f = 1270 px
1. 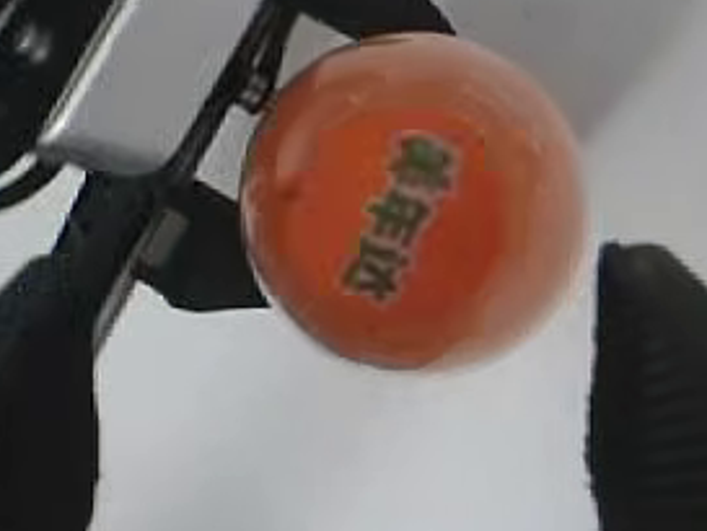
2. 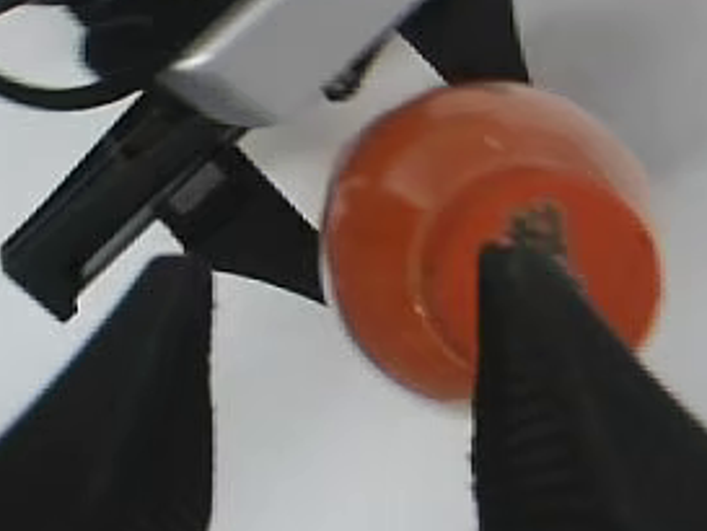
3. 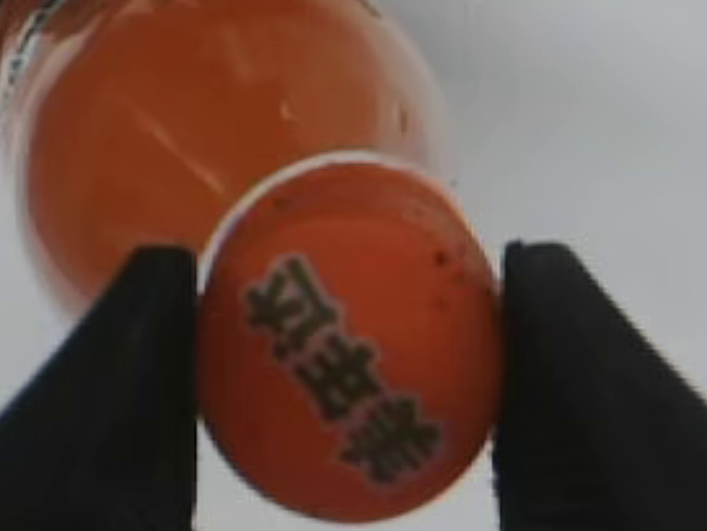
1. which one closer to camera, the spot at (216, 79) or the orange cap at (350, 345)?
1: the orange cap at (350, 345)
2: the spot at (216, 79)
1
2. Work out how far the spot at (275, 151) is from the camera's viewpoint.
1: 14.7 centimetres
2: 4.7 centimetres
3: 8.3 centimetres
1
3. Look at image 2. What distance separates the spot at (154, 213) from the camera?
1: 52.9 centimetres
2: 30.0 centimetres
2
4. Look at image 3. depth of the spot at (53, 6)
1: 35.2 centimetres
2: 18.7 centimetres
2
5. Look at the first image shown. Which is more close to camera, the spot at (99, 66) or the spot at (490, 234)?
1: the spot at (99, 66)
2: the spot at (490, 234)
2
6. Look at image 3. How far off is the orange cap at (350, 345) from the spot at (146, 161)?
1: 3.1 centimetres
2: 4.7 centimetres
2
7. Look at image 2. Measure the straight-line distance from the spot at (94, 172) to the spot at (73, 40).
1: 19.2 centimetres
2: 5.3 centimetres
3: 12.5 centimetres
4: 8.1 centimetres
3
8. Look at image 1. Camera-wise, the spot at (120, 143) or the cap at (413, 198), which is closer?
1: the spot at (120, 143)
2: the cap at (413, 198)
2
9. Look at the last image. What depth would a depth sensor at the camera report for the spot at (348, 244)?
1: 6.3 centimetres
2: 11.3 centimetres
2
